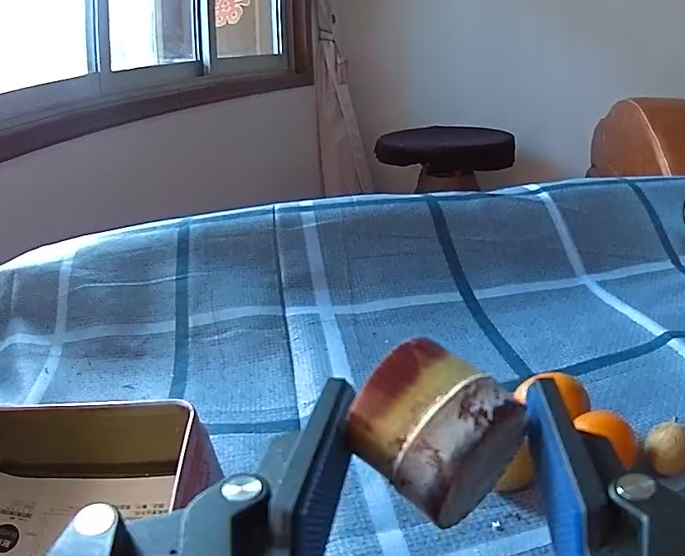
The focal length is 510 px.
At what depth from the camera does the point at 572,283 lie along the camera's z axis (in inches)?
14.62

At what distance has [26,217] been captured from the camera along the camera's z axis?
1.049 meters

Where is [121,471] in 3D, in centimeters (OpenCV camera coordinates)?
(-11.6, 9.7, 22.9)

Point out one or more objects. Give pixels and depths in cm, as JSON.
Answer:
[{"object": "blue checked cloth", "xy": [371, 293], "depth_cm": 36.5}, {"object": "small tan fruit", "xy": [672, 447], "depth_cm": 18.0}, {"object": "open tin", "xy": [73, 413], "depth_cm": 21.3}]

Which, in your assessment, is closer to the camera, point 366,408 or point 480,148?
point 366,408

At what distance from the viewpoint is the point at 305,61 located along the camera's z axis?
7.328ft

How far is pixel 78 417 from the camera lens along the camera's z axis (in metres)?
0.214

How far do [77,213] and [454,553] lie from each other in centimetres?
130.2

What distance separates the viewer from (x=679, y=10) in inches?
68.52

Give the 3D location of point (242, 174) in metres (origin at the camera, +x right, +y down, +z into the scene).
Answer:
(-0.394, -0.392, 1.910)

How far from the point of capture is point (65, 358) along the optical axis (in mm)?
326

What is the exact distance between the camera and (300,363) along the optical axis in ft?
1.009

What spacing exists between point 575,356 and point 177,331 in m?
0.264

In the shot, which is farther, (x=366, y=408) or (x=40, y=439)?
(x=40, y=439)

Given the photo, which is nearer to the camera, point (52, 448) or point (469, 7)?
point (52, 448)

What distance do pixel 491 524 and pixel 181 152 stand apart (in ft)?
5.216

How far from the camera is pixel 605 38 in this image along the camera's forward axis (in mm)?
1954

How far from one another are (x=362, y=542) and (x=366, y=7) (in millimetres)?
2598
